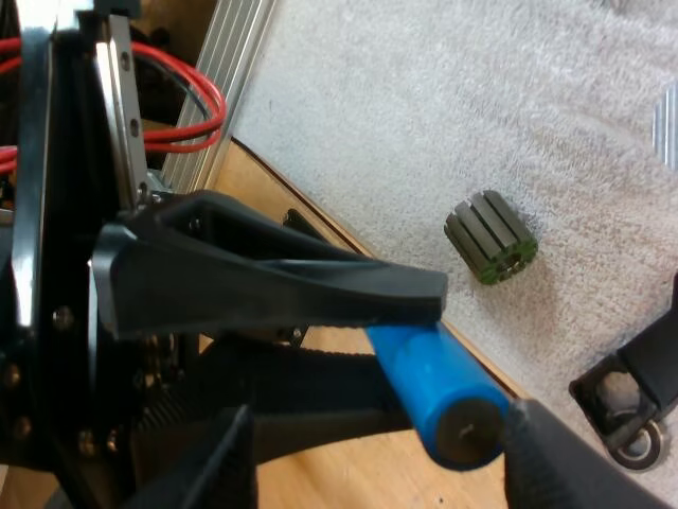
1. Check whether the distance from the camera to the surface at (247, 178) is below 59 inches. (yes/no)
yes
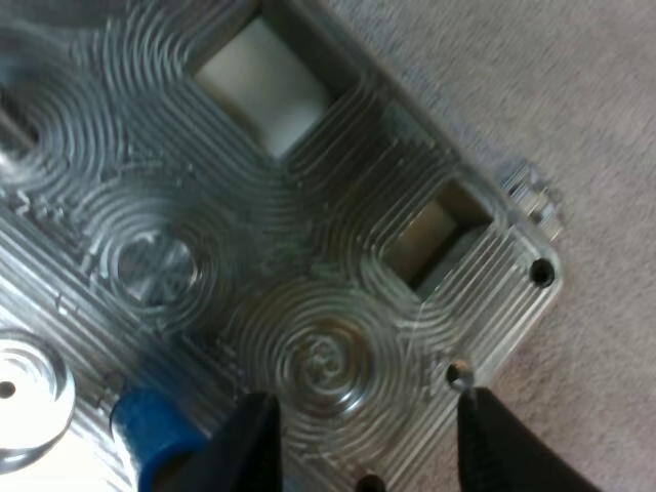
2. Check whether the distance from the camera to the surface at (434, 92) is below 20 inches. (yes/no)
yes
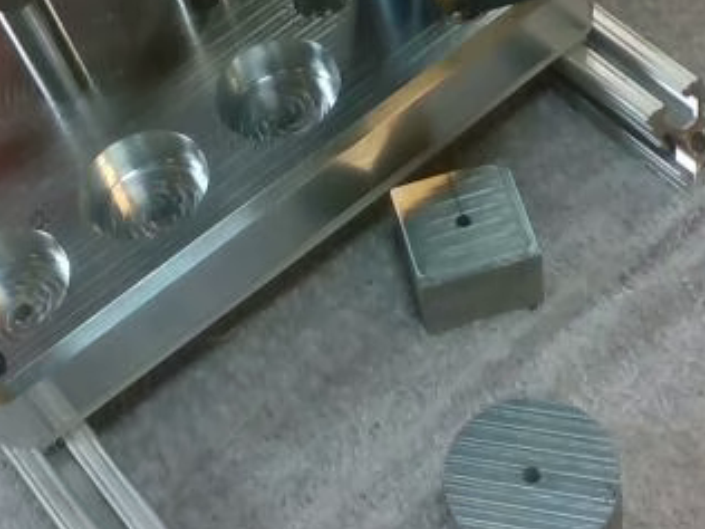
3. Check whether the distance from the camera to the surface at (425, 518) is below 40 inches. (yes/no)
yes
